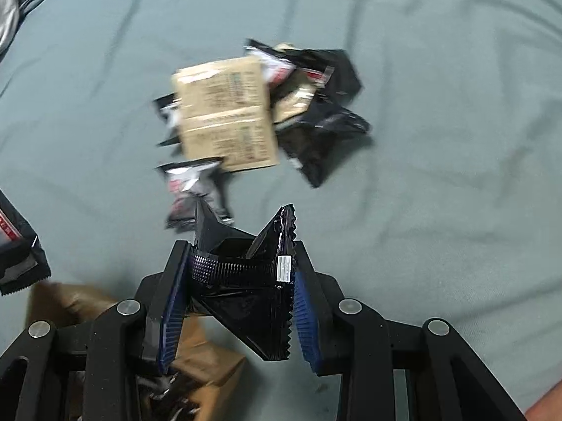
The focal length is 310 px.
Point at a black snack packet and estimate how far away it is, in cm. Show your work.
Location: (308, 138)
Endpoints: (291, 162), (342, 107)
Apparent span = √((342 - 291)² + (162 - 107)²) = 75 px
Physical span ≈ 5.7 cm
Depth = focal length × physical span / apparent span = 310 × 5.7 / 75 = 23.6 cm
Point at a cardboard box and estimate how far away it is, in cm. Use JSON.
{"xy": [222, 365], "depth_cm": 17.8}
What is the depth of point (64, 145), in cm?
35.4
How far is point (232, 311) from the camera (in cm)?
10.8
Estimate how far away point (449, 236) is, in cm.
17.8
